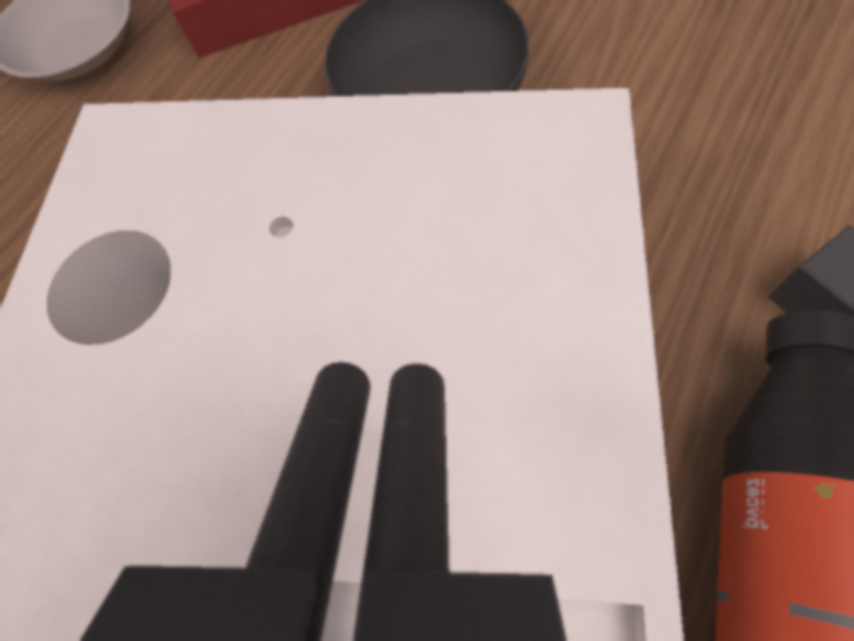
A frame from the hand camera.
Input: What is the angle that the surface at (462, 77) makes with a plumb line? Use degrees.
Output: around 90°
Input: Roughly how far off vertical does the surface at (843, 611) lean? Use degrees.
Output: around 78°
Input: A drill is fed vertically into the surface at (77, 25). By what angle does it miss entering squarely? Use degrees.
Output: around 2°
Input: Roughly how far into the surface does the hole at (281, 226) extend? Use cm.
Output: around 0.6 cm
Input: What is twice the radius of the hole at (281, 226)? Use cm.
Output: around 0.9 cm
